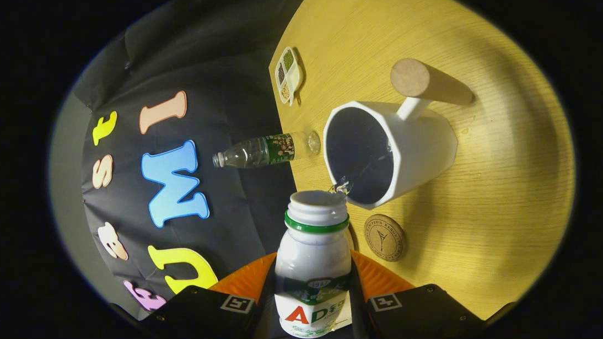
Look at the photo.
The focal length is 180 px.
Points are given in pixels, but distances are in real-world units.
Distance, point (278, 109) to point (330, 271)? Reply in plain English.
The vector from point (278, 109) to point (330, 271) has a length of 0.660 meters.

State how much farther from the camera point (278, 109) is than point (383, 207). Reply in plain English.
Seen from the camera, point (278, 109) lies further off than point (383, 207) by about 0.402 meters.

How far away does point (302, 77) sit from the point where this was shot? Reply in plain English.
The camera depth at point (302, 77) is 0.402 meters.

is point (330, 271) more distant from the lens than point (353, 229)
Return a boolean.
false

Is point (334, 269) or point (260, 79) the nearer one? Reply in plain English.
From the camera's viewpoint, the closer of point (334, 269) and point (260, 79) is point (334, 269).

